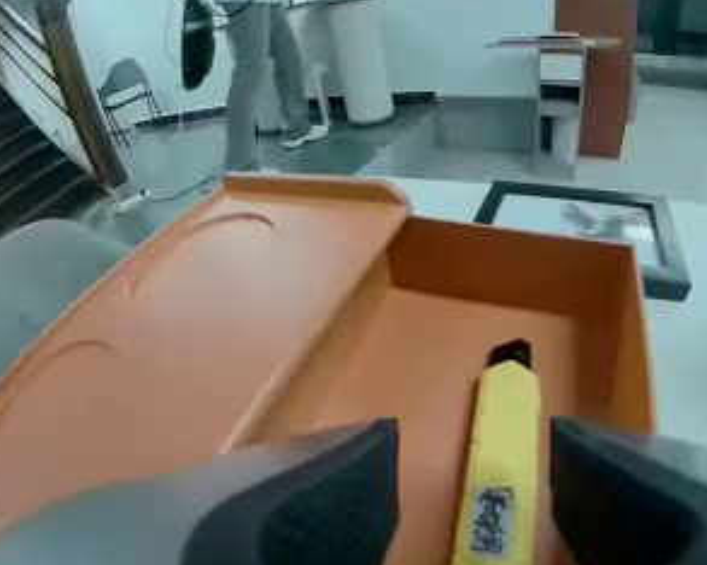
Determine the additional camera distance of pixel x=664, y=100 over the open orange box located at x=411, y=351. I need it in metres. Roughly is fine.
2.07

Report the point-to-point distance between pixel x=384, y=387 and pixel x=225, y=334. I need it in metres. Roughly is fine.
0.08

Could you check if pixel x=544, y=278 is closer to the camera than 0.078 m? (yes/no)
No.

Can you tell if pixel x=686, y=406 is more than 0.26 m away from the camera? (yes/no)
No.

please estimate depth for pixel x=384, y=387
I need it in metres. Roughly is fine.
0.19

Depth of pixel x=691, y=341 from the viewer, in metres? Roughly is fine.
0.14

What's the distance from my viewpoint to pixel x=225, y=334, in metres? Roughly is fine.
0.15

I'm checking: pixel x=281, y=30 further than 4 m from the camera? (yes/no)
No.

